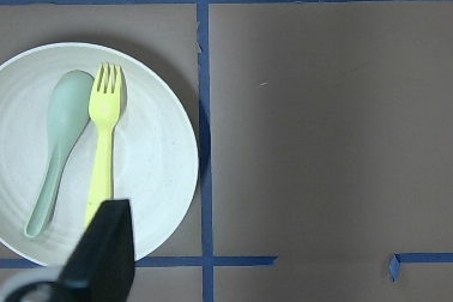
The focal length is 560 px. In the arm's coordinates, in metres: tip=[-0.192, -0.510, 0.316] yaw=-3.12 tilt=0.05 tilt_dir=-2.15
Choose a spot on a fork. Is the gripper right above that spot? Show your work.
Fork: at (109, 88)
Going straight down, the gripper lands at: (271, 60)
Gap right in the picture ≈ -0.134 m
Gap up in the picture ≈ -0.018 m
Picture right, in the arm's axes = (cos(yaw), sin(yaw)) = (cos(-3.12), sin(-3.12)) = (-1.000, -0.022)
Picture up, in the arm's axes = (-sin(yaw), cos(yaw)) = (0.022, -1.000)
Move = gap right × picture right + gap up × picture up = -0.134 × (-1.000, -0.022) + (-0.018) × (0.022, -1.000) = (0.134, 0.021) m
Target = tip + move = (-0.192, -0.510) + (0.134, 0.021) = (-0.058, -0.489) m
Distance to move = √(0.134² + 0.021²) = 0.136 m
Lined up (within 0.02 m)? 0.136 ≥ 0.02, so no
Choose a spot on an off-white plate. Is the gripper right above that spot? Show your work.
Off-white plate: at (2, 132)
Going straight down, the gripper lands at: (271, 60)
Gap right in the picture ≈ -0.231 m
Gap up in the picture ≈ -0.057 m
Picture right, in the arm's axes = (cos(yaw), sin(yaw)) = (cos(-3.12), sin(-3.12)) = (-1.000, -0.022)
Picture up, in the arm's axes = (-sin(yaw), cos(yaw)) = (0.022, -1.000)
Move = gap right × picture right + gap up × picture up = -0.231 × (-1.000, -0.022) + (-0.057) × (0.022, -1.000) = (0.230, 0.062) m
Target = tip + move = (-0.192, -0.510) + (0.230, 0.062) = (0.038, -0.448) m
Distance to move = √(0.230² + 0.062²) = 0.238 m
Lined up (within 0.02 m)? 0.238 ≥ 0.02, so no
